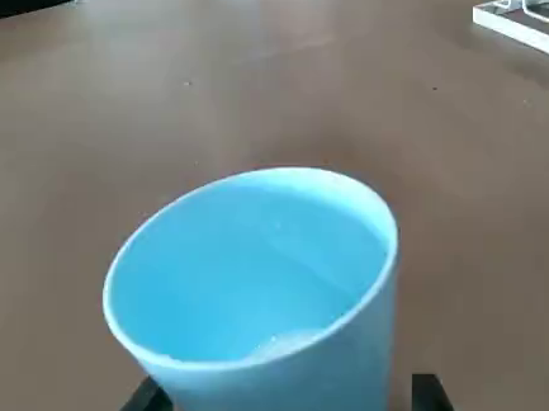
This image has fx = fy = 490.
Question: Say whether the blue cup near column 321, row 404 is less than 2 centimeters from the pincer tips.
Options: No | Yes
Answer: No

